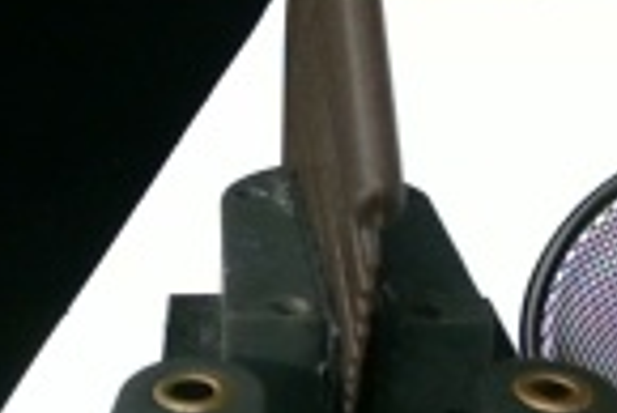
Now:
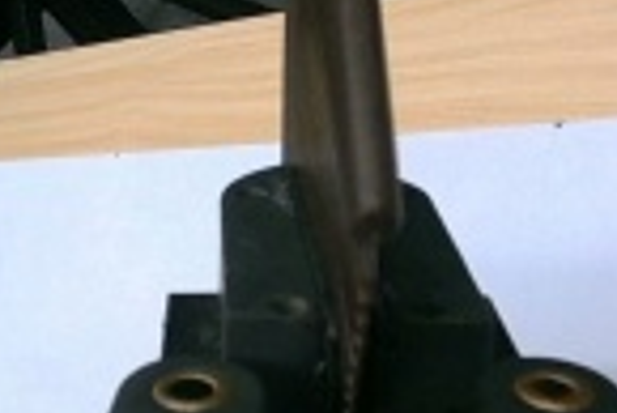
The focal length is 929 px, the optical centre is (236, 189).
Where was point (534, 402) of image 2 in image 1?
on the gripper
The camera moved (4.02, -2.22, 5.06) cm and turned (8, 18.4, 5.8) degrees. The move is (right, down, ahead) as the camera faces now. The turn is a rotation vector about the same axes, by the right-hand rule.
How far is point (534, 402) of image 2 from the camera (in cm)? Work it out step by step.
Match in image 1: it moves with the camera, so can't triangulate
Estimated depth ≈ 7.1 cm
